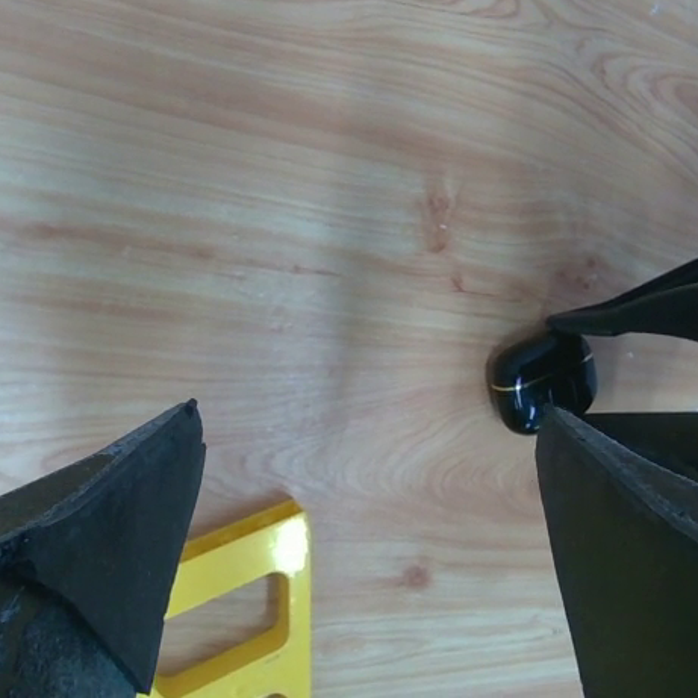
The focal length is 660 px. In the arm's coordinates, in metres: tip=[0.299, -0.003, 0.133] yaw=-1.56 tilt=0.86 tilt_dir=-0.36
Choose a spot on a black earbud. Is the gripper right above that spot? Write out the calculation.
Black earbud: at (544, 368)
Where the gripper would land: (247, 350)
Offset right in the image ≈ 0.134 m
Offset up in the image ≈ -0.010 m
Image right, in the arm's axes = (cos(yaw), sin(yaw)) = (cos(-1.56), sin(-1.56)) = (0.011, -1.000)
Image up, in the arm's axes = (-sin(yaw), cos(yaw)) = (1.000, 0.011)
Move = offset right × image right + offset up × image up = 0.134 × (0.011, -1.000) + (-0.010) × (1.000, 0.011) = (-0.009, -0.134) m
Goal = tip + move = (0.299, -0.003) + (-0.009, -0.134) = (0.290, -0.137) m
Length of the move = √((-0.009)² + (-0.134)²) = 0.134 m
Lined up (within 0.02 m)? 0.134 ≥ 0.02, so no
